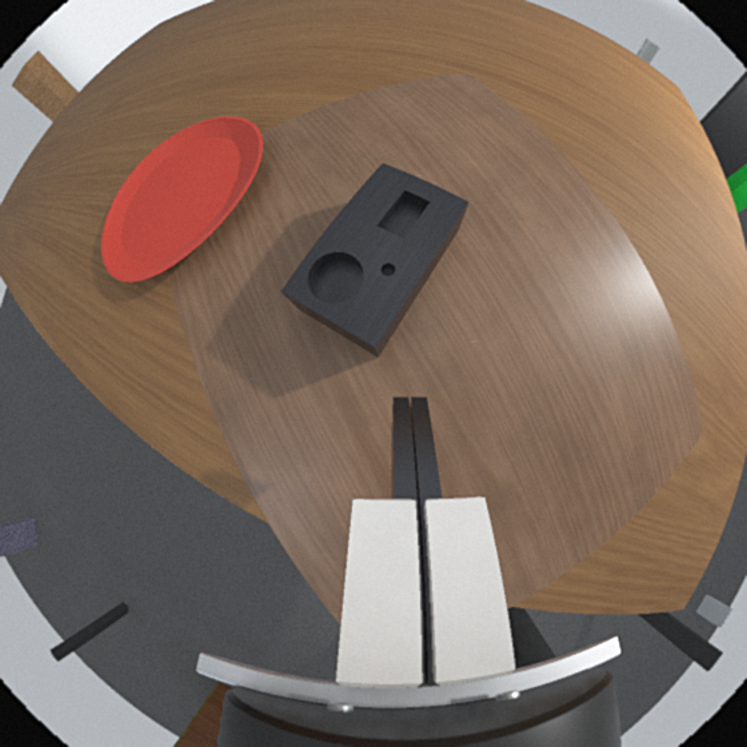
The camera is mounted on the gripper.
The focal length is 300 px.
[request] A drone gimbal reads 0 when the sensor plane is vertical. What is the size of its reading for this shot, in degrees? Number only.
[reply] 84
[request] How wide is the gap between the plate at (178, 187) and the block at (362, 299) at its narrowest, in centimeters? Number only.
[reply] 8.8
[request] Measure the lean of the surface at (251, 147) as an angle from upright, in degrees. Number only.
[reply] 61
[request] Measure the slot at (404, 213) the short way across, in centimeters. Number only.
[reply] 1.7
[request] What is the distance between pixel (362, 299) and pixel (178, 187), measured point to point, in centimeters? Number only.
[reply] 23.0
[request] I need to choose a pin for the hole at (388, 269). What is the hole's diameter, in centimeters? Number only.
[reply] 0.8
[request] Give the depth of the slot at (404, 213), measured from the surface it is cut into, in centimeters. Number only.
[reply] 0.9
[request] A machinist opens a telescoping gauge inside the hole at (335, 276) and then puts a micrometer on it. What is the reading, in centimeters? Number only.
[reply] 3.0
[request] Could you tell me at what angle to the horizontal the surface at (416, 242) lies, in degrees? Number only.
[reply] 0
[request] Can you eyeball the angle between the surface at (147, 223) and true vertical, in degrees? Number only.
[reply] 90
